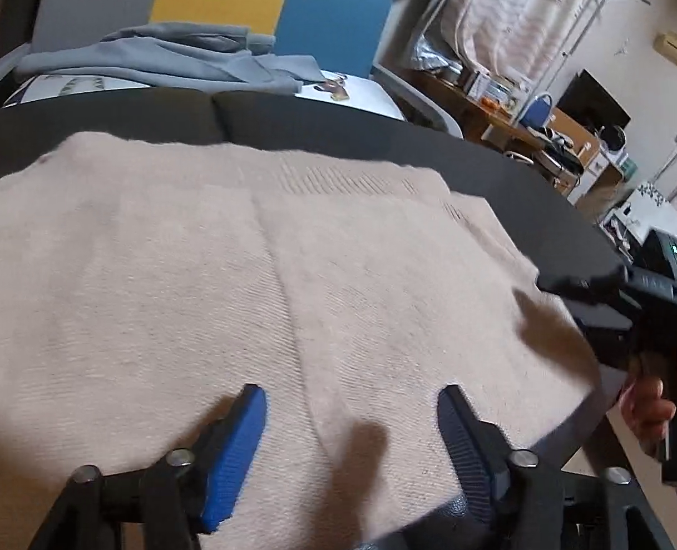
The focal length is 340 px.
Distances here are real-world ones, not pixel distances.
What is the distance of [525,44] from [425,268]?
1750 mm

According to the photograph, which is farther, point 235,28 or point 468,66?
point 468,66

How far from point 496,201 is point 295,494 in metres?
0.47

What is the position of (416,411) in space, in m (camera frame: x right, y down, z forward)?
(0.038, 0.067, 0.155)

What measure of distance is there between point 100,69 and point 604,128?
9.263 feet

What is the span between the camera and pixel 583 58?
1.50 m

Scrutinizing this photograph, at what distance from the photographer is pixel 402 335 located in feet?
0.60

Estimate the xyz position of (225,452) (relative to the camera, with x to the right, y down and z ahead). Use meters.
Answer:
(-0.030, 0.046, 0.078)

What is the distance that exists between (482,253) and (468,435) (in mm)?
223

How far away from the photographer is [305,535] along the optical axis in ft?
0.33

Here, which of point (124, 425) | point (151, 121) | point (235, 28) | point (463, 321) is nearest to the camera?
point (124, 425)

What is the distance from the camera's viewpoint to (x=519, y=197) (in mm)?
530

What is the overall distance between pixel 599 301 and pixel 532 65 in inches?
68.50

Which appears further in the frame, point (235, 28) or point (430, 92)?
point (430, 92)

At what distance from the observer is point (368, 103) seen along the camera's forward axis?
34.66 inches

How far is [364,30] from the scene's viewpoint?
3.084ft

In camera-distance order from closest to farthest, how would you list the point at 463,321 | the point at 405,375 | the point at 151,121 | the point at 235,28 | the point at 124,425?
the point at 124,425 < the point at 405,375 < the point at 463,321 < the point at 151,121 < the point at 235,28

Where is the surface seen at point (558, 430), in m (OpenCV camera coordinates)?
(0.162, 0.112, 0.195)

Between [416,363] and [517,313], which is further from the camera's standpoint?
[517,313]

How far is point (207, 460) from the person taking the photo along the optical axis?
2.86 inches

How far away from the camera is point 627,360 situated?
8.99 inches

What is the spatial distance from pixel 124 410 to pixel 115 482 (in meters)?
0.05

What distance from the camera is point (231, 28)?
673mm
